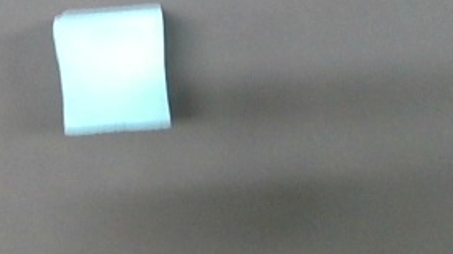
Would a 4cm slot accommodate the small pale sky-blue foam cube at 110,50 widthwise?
no
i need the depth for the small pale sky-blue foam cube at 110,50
about 0.323m
